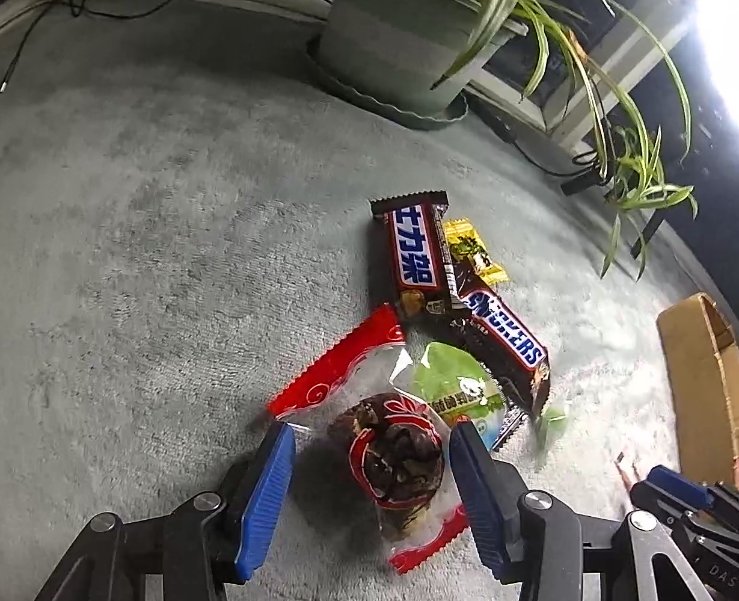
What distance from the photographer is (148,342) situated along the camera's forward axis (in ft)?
0.39

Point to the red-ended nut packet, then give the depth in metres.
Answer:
[389, 464], 0.099 metres

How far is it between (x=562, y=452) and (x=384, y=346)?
0.13 m

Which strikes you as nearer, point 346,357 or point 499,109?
point 346,357

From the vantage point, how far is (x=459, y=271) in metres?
0.18

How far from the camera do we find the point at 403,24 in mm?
187

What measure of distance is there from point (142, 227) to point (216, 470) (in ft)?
0.34

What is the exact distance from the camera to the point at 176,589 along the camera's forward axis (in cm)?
4.3

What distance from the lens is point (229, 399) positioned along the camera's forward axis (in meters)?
0.12

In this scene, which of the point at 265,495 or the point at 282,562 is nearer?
the point at 265,495

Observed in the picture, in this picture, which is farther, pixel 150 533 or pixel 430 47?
pixel 430 47

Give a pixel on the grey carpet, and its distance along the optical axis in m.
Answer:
(108, 235), 0.130 m

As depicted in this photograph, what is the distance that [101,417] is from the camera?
98mm

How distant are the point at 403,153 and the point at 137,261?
176 mm

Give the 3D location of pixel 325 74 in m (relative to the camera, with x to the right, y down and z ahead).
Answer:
(-0.032, -0.164, 0.232)

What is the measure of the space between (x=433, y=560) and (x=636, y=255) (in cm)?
39.2

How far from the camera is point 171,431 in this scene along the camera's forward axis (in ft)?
0.35

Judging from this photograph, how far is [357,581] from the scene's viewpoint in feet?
0.34

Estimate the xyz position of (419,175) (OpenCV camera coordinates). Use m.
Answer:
(0.032, -0.080, 0.228)
